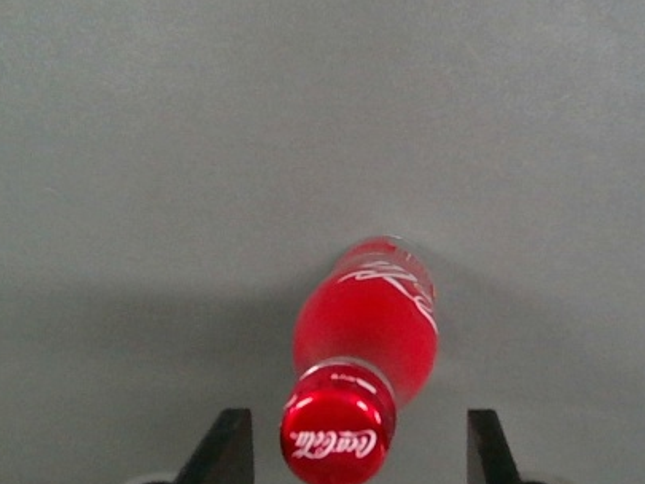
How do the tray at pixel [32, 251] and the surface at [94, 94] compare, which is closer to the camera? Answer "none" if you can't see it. none
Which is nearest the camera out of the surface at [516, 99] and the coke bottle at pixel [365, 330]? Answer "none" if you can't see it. the coke bottle at pixel [365, 330]
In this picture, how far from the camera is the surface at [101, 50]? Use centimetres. about 33.3 cm
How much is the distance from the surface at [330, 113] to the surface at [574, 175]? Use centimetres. about 13.0 cm
